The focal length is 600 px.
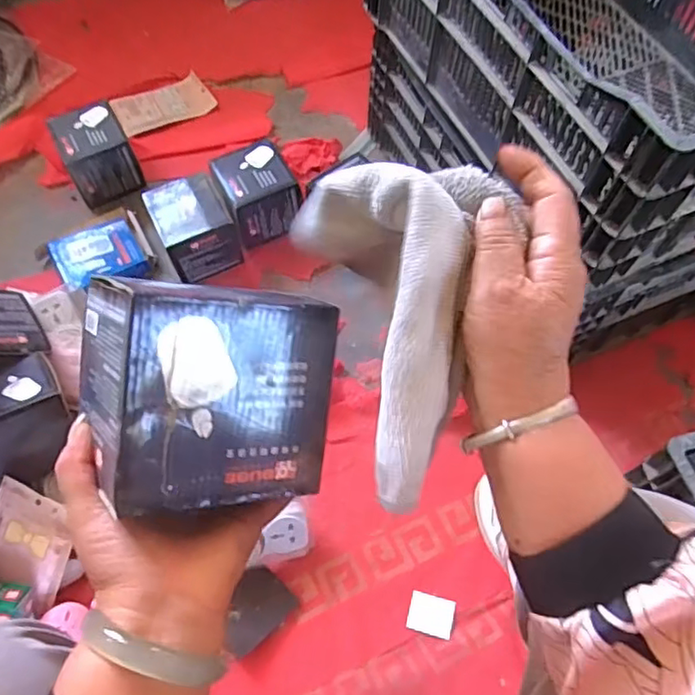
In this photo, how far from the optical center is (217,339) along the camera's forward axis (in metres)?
0.30

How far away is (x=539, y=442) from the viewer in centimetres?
28.2

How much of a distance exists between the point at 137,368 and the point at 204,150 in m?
0.96

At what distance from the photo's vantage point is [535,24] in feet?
2.06

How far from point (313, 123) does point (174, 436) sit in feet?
3.27

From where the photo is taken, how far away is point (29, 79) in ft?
3.96

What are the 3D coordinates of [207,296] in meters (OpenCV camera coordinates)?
(-0.069, -0.025, 0.295)

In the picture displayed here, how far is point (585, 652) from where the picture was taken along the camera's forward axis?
0.27 m

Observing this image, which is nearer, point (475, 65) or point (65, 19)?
point (475, 65)

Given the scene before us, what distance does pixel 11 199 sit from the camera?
3.549 feet

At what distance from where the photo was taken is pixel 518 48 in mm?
660

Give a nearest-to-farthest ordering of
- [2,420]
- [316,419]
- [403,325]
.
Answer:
[403,325] → [316,419] → [2,420]

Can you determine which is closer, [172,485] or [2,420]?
[172,485]

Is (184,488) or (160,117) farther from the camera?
(160,117)

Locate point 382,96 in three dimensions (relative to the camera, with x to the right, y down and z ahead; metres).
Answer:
(0.060, -0.438, 1.039)

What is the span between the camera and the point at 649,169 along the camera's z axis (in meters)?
0.55

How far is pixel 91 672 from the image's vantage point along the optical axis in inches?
10.96

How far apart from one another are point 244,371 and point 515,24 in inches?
22.06

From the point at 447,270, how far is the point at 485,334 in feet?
0.12

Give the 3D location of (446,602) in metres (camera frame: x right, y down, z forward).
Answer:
(0.128, 0.327, 0.766)

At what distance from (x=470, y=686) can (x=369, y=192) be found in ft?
2.05

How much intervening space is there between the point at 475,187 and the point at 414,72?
66.6 centimetres

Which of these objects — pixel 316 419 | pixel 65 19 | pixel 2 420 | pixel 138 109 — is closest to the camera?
pixel 316 419
